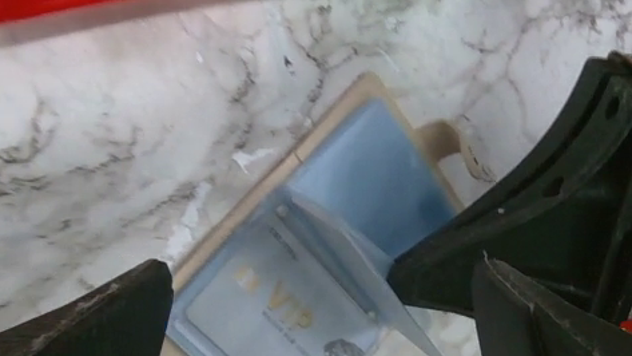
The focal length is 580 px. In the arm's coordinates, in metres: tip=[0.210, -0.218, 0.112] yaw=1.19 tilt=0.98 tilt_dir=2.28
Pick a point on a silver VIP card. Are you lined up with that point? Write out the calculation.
Silver VIP card: at (277, 313)
Spot straight below the gripper: (188, 237)
Offset right in the picture: about 0.040 m
Offset up in the picture: about -0.037 m
Picture right, in the arm's axes = (cos(yaw), sin(yaw)) = (cos(1.19), sin(1.19)) = (0.372, 0.928)
Picture up, in the arm's axes = (-sin(yaw), cos(yaw)) = (-0.928, 0.372)
Move = offset right * picture right + offset up * picture up = 0.040 * (0.372, 0.928) + (-0.037) * (-0.928, 0.372) = (0.049, 0.023) m
Target = tip + move = (0.210, -0.218) + (0.049, 0.023) = (0.259, -0.195) m
Distance to move = sqrt(0.049^2 + 0.023^2) = 0.054 m
Lined up (within 0.02 m)? 0.054 >= 0.02, so no
